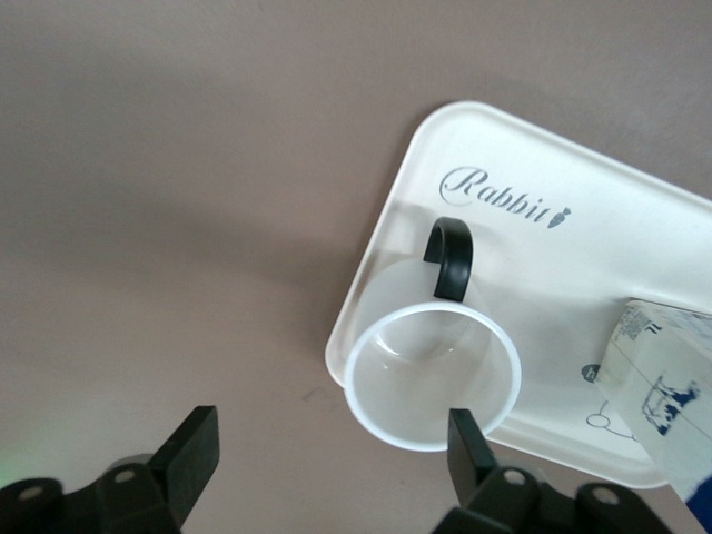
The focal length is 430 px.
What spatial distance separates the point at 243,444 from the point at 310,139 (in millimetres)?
258

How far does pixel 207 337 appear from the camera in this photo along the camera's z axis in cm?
33.0

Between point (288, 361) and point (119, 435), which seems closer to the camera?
point (288, 361)

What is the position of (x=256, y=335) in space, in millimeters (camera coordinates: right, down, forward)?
(-78, 48, 327)

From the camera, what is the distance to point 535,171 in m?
0.27

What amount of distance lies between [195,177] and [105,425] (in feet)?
0.77

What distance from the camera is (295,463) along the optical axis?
1.217 feet

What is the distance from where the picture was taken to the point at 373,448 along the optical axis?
362mm

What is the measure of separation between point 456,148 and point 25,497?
0.26 metres

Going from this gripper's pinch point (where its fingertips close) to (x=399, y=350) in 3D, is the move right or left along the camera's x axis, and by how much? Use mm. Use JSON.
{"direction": "right", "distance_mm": 40}

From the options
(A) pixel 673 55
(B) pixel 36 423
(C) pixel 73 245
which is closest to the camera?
(A) pixel 673 55

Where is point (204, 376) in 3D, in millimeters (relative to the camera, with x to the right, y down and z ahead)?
(-124, 84, 343)

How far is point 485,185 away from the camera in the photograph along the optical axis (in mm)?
277

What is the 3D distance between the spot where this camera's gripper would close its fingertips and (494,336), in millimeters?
130

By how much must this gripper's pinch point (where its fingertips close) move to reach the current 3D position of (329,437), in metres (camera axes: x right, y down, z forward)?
(-0.015, 0.077, 0.195)

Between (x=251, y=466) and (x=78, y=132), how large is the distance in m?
0.29

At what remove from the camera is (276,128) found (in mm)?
273

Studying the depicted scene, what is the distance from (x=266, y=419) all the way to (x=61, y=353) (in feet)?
0.56

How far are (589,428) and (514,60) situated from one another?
11.17 inches

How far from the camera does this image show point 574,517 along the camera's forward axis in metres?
0.10

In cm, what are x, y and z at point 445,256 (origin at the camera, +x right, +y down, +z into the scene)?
(4.5, -0.8, 22.4)

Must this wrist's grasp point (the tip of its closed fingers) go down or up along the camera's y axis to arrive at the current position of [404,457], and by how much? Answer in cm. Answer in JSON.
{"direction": "down", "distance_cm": 9.6}

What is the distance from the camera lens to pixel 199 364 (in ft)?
1.11

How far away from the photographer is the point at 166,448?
0.12 meters

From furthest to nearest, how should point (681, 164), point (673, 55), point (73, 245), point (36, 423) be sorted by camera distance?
1. point (36, 423)
2. point (73, 245)
3. point (681, 164)
4. point (673, 55)

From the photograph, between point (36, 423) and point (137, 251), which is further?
point (36, 423)

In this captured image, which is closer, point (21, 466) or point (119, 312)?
point (119, 312)
